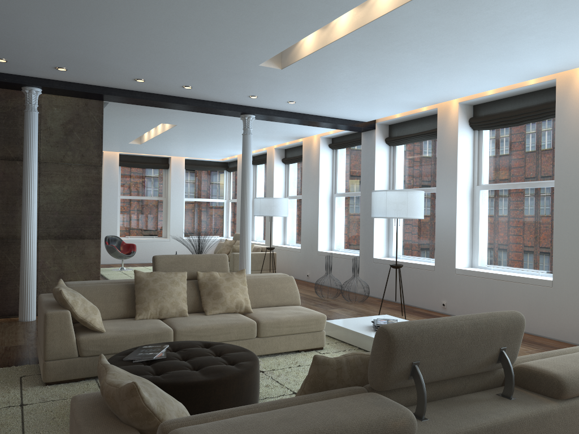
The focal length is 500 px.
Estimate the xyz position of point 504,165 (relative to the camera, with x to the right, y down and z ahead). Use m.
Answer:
(2.91, -0.69, 6.80)

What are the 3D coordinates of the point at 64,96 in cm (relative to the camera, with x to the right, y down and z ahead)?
(-299, -160, 667)

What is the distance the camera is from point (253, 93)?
6716 millimetres

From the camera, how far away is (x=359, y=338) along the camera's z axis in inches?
200

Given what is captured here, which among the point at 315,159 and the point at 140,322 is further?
the point at 315,159

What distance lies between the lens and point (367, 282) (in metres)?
8.77

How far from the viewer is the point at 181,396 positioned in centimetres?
295

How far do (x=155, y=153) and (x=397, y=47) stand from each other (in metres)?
9.91

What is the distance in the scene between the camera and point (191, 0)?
3856 mm

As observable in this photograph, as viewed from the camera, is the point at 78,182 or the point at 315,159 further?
the point at 315,159

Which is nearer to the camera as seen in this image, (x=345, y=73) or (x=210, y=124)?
(x=345, y=73)

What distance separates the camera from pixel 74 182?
265 inches

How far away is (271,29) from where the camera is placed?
440cm

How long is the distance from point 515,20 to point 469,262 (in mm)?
3877

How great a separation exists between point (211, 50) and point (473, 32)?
97.1 inches

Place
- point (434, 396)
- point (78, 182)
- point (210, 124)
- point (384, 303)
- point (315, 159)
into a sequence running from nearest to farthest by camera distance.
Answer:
point (434, 396), point (78, 182), point (384, 303), point (210, 124), point (315, 159)

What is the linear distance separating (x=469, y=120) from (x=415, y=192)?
5.06 feet

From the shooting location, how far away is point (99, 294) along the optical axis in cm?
457

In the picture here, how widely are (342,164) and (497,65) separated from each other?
499 cm

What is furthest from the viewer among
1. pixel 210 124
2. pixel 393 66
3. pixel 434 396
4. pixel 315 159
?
pixel 315 159

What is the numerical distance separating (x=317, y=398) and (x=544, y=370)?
107 cm

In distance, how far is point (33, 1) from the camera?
154 inches

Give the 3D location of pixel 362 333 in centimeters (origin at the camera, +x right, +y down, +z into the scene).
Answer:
(73, 118, 506)
